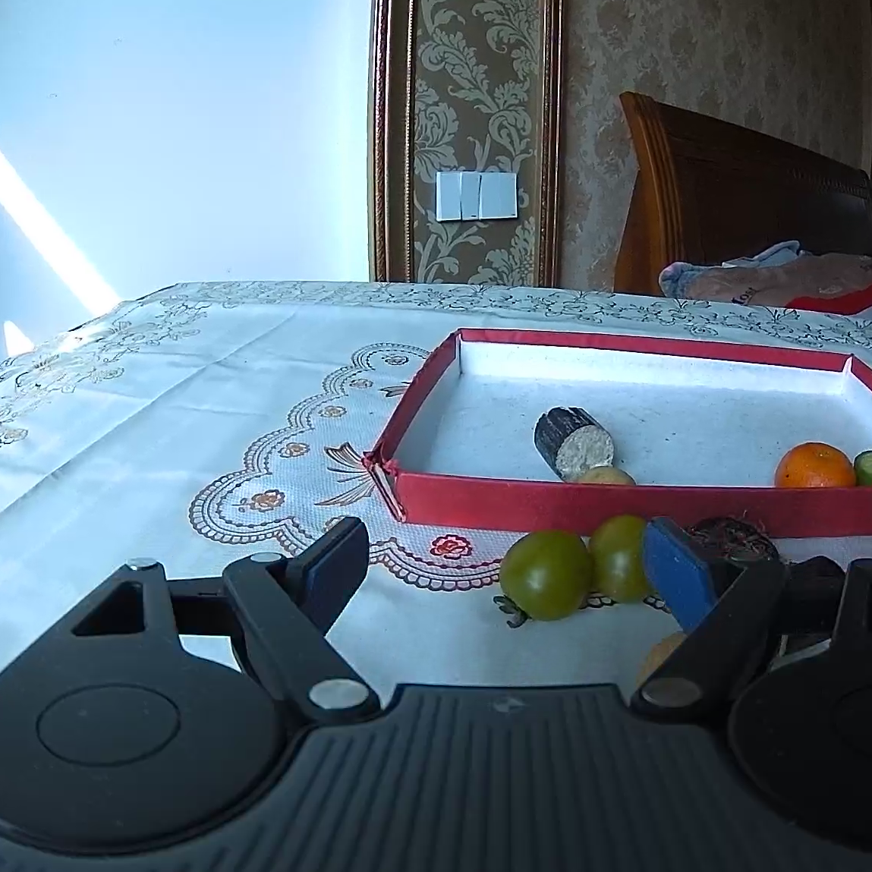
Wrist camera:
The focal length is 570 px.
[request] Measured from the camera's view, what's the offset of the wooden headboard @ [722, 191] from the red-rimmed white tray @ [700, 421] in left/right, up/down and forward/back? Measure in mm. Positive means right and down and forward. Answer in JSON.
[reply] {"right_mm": 440, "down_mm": -544, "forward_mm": 1005}
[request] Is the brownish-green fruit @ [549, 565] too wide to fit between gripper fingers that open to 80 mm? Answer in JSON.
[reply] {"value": false}
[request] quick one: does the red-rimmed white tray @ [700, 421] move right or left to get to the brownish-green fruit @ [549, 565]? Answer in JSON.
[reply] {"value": "left"}
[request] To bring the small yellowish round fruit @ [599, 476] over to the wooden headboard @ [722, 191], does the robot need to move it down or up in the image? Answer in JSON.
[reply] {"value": "up"}
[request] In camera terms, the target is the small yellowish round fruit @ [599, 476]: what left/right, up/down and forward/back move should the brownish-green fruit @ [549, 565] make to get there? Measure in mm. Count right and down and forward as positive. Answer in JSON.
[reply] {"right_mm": 26, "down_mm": -23, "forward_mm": 57}
